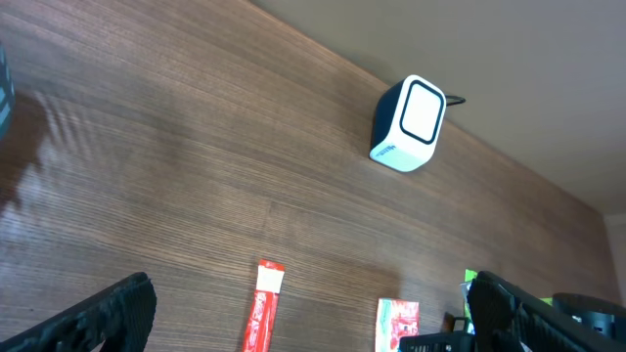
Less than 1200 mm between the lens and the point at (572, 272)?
yes
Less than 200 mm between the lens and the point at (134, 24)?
no
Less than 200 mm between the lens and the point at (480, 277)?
yes
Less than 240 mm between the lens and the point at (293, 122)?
no
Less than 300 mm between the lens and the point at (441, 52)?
no
